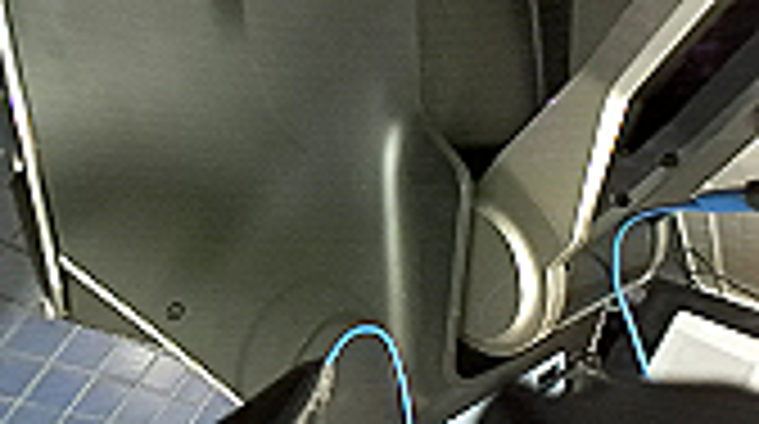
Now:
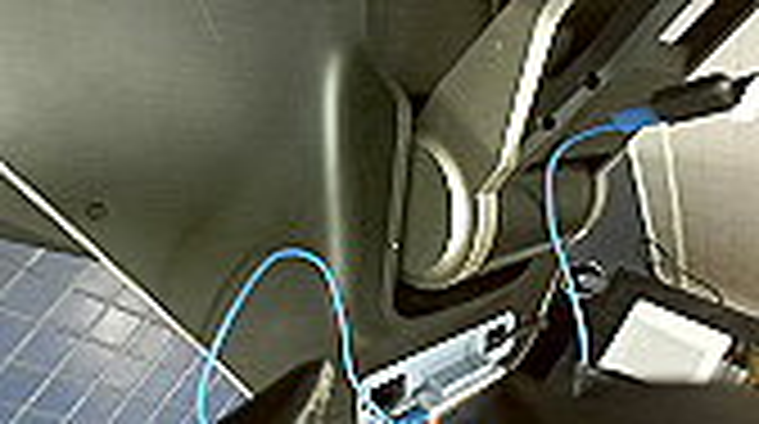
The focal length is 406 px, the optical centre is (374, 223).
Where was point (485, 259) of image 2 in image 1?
[554, 327]
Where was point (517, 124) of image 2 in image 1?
[589, 199]
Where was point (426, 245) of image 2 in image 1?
[492, 314]
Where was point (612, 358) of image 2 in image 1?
[653, 372]
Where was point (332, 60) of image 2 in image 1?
[390, 134]
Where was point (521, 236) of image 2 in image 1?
[585, 294]
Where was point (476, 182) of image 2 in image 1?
[546, 257]
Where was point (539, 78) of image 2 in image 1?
[611, 154]
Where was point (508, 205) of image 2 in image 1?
[575, 271]
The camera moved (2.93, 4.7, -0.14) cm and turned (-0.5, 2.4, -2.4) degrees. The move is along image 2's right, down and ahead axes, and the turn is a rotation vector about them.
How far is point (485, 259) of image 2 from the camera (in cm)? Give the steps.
In image 1: (554, 327)
Lens distortion: small
With the camera's turn undone = (554, 327) rotated by (0.5, -2.4, 2.4) degrees = (529, 328)
Disparity in y = 328 - 259 = 69 px
Pixels from centre = 328 - 223 = 105 px
Depth = (focal length · move down - pixels from centre · move ahead) / disparity = (406 · 4.7 - 105 · (-0.14)) / 69 = (1908.2 - (-14.7)) / 69 = 1922.9 / 69 = 27.9 cm
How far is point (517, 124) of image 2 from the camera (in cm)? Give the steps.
In image 1: (589, 199)
Lens distortion: small
With the camera's turn undone = (589, 199) rotated by (0.5, -2.4, 2.4) degrees = (569, 204)
Disparity in y = 204 - 124 = 80 px
Pixels from centre = 204 - 223 = -19 px
Depth = (focal length · move down - pixels from centre · move ahead) / disparity = (406 · 4.7 - (-19) · (-0.14)) / 80 = (1908.2 - 2.66) / 80 = 1905.54 / 80 = 23.8 cm
